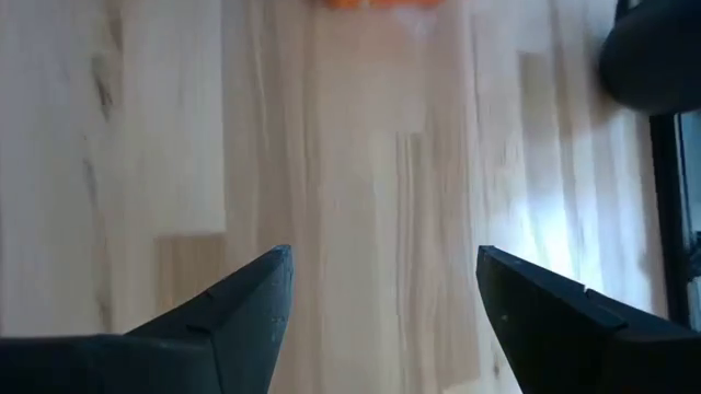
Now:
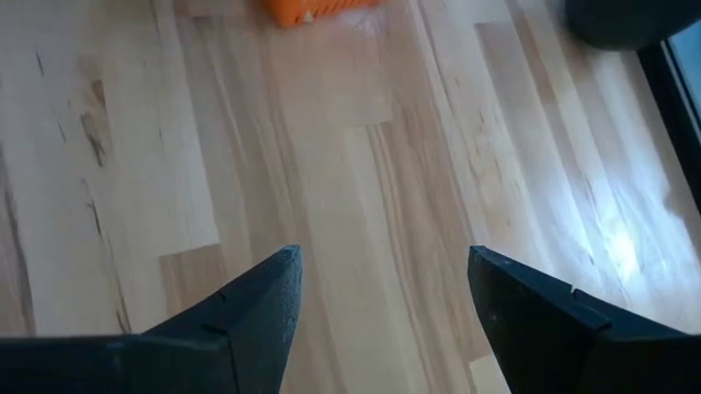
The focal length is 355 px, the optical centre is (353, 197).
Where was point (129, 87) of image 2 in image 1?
[154, 33]
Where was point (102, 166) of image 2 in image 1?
[108, 119]
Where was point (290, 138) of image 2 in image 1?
[319, 131]
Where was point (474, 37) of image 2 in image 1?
[515, 64]
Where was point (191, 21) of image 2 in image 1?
out of view
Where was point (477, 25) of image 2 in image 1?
[519, 53]
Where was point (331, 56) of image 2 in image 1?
[376, 50]
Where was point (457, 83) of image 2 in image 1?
[489, 108]
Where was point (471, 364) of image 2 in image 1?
[445, 392]
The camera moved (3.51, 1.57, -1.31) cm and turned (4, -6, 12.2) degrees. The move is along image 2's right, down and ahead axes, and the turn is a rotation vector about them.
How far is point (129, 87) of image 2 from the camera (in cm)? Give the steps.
In image 1: (154, 33)
Lens distortion: small
Without the rotation = (154, 33) rotated by (-4, 6, -12.2) degrees = (179, 108)
Shift in x = 179 - 129 = 50 px
Pixels from centre = 179 - 353 = -174 px
Depth = (focal length * move right - pixels from centre * move ahead) / shift = (355 * 3.51 - (-174) * (-1.31)) / 50 = (1246.05 - 227.94) / 50 = 1018.11 / 50 = 20.4 cm
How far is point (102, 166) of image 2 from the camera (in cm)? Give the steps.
In image 1: (108, 119)
Lens distortion: small
Without the rotation = (108, 119) rotated by (-4, 6, -12.2) degrees = (153, 194)
Shift in x = 153 - 102 = 51 px
Pixels from centre = 153 - 353 = -200 px
Depth = (focal length * move right - pixels from centre * move ahead) / shift = (355 * 3.51 - (-200) * (-1.31)) / 51 = (1246.05 - 262) / 51 = 984.05 / 51 = 19.3 cm
